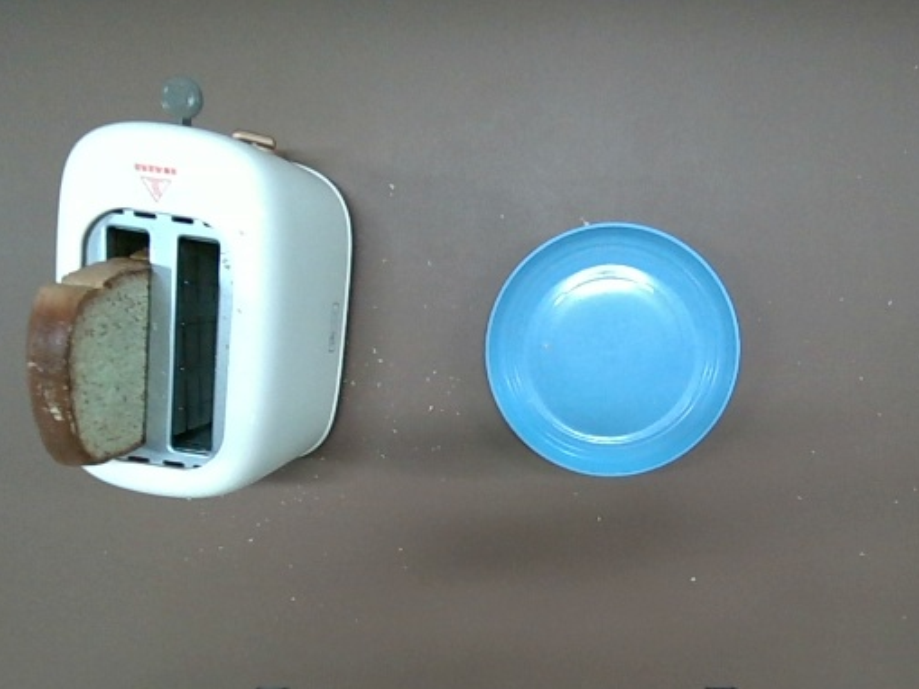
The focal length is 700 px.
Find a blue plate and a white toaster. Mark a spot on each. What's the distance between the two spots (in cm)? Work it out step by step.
Blue plate: pixel (614, 350), depth ≈ 56.6 cm
White toaster: pixel (286, 303), depth ≈ 42.9 cm
Difference across the image ≈ 21.6 cm
Depth difference = 56.6 - 42.9 = 13.7 cm
Straight-line distance = √(difference across the image² + depth difference²) = √(21.6² + 13.7²) = 25.6 cm
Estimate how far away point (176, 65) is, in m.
0.532
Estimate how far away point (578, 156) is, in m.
0.543
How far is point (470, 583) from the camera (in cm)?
61.6
